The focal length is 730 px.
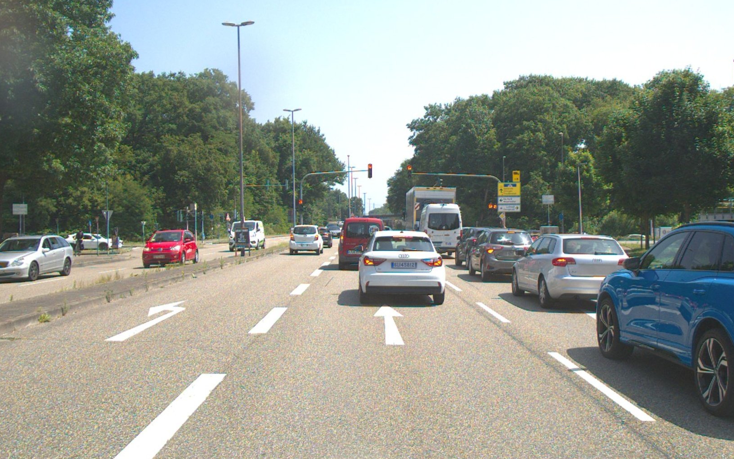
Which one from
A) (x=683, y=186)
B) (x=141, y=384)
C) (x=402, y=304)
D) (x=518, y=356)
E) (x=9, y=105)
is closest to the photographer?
(x=141, y=384)

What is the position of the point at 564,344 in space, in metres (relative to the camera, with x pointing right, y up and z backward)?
(2.60, -1.44, -9.56)

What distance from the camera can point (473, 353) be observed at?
28.4 ft

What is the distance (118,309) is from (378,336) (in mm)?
5387

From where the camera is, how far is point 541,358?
8.54 metres

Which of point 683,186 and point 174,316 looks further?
point 683,186

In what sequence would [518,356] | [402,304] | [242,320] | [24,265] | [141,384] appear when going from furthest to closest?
[24,265] → [402,304] → [242,320] → [518,356] → [141,384]

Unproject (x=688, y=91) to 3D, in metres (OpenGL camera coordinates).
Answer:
(14.97, 6.15, -33.79)

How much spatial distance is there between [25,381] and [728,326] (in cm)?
645

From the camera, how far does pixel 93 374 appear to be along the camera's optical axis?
24.3ft

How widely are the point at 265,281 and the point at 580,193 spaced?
1908 inches

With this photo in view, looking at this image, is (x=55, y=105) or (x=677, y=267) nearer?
(x=677, y=267)

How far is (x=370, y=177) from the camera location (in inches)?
2483

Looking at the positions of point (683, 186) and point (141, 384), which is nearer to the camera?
point (141, 384)

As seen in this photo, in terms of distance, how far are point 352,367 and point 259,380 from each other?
48.8 inches

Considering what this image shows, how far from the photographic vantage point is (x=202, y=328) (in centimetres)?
1071

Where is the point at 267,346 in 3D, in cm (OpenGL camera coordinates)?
(-126, -141, -923)

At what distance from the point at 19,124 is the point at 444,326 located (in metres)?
27.7

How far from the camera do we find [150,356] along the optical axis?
8.51 meters

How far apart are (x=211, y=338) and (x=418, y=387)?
12.8ft

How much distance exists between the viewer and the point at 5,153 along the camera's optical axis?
32.3 m

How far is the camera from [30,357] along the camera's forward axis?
27.3 feet

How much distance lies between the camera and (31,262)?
23667 millimetres
